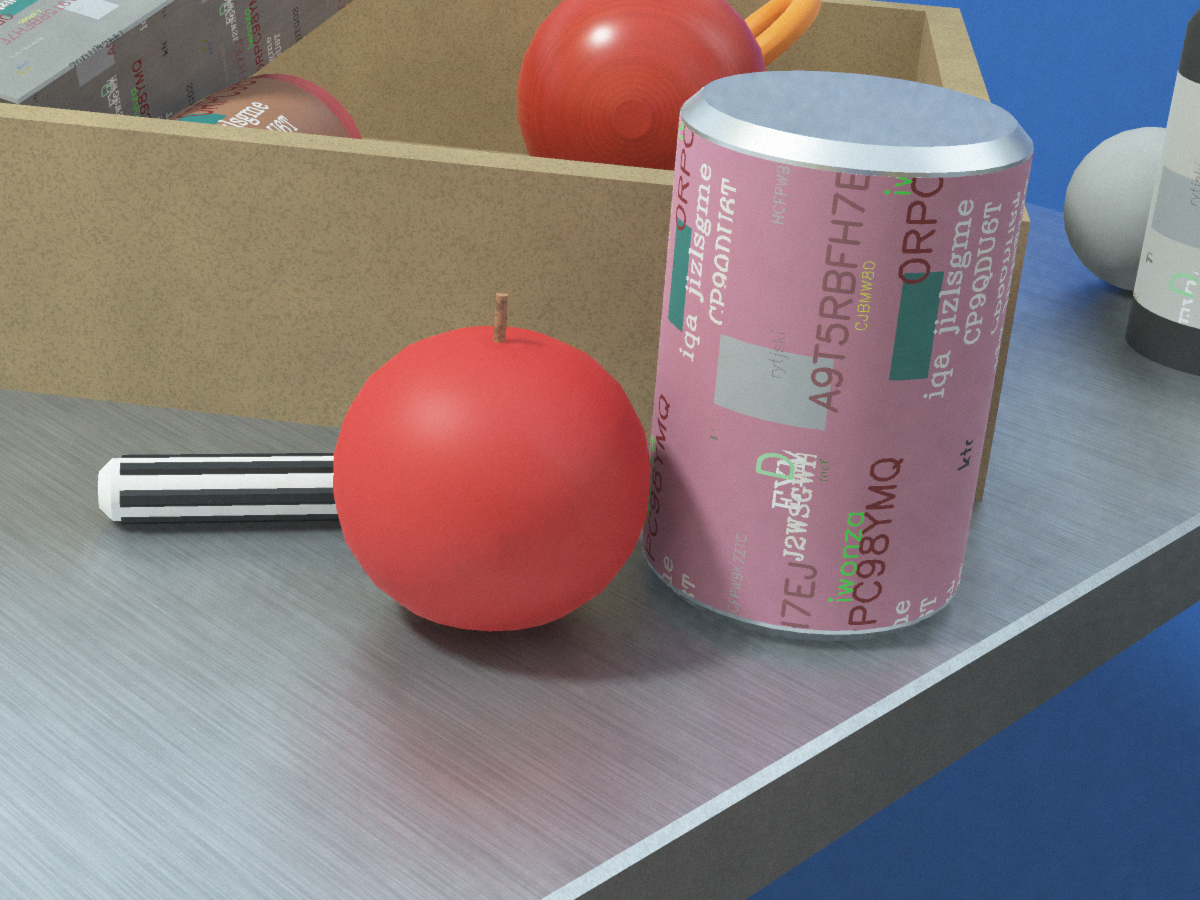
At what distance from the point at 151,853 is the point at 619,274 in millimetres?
200

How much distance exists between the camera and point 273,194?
1.493 feet

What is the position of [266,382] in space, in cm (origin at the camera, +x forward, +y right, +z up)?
(47.6, -8.8, 1.8)

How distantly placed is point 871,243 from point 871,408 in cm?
3.5

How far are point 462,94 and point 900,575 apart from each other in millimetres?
405

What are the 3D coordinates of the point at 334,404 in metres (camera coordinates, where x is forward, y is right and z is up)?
(0.476, -0.070, 0.012)

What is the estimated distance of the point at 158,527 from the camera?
41.9 cm

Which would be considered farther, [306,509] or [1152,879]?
[1152,879]

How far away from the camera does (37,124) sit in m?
0.456

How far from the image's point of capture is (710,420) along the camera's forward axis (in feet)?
1.241

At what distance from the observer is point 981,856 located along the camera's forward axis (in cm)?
123.2

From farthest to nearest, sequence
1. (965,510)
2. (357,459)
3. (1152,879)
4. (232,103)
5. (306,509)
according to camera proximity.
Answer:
(1152,879)
(232,103)
(306,509)
(965,510)
(357,459)

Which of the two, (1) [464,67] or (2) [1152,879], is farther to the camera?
(2) [1152,879]

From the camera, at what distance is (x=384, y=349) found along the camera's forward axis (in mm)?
468

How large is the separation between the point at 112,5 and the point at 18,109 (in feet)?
0.207

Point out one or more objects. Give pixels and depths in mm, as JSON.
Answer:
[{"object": "can", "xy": [829, 347], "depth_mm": 360}]

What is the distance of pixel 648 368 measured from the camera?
0.461 m

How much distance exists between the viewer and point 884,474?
37.2 cm
